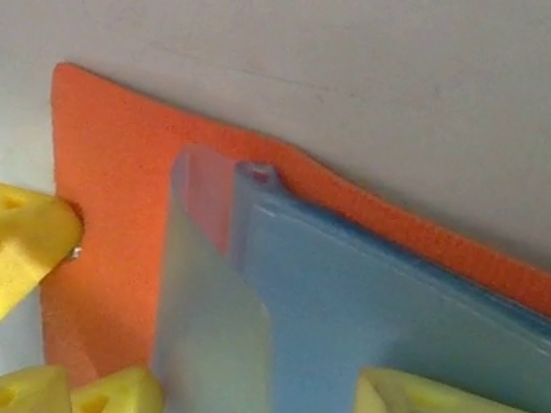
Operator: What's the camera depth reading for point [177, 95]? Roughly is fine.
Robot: About 13 cm.
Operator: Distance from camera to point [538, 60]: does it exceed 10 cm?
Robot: No.
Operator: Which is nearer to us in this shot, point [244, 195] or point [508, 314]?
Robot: Point [508, 314].
